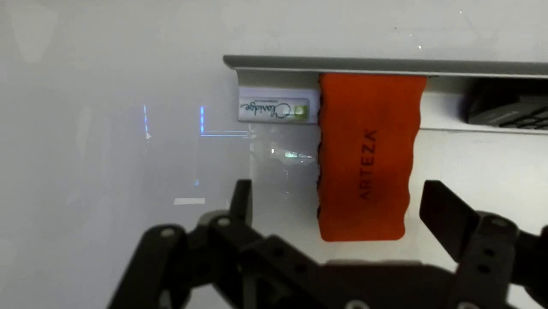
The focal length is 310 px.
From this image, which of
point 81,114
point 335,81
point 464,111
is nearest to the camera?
point 335,81

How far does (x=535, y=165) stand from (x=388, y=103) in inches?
5.57

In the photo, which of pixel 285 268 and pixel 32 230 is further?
pixel 32 230

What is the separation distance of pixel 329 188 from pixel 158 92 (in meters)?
0.151

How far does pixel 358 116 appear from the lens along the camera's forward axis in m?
0.177

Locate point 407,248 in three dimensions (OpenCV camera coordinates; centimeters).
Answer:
(10.2, 7.2, 24.4)

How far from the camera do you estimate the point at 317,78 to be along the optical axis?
7.87 inches

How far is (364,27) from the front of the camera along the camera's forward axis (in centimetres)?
22.6

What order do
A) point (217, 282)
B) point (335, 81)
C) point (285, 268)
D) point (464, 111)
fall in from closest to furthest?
point (285, 268)
point (217, 282)
point (335, 81)
point (464, 111)

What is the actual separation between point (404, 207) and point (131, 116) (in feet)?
0.692

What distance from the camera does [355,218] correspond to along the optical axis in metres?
0.197

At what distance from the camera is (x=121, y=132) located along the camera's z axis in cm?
25.1

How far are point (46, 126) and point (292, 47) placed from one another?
20.7cm

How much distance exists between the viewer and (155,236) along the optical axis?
104 mm

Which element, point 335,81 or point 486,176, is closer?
point 335,81

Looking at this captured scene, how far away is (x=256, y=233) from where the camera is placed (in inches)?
4.15

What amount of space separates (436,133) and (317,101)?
0.299 ft

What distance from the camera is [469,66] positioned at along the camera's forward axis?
170 millimetres

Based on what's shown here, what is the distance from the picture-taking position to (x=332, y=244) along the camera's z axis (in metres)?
0.247

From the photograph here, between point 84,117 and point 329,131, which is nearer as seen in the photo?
point 329,131

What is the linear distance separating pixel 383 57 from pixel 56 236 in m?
0.300

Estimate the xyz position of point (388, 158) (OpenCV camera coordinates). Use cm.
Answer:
(6.6, 0.2, 18.4)

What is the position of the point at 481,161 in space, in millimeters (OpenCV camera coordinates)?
(151, 4, 231)
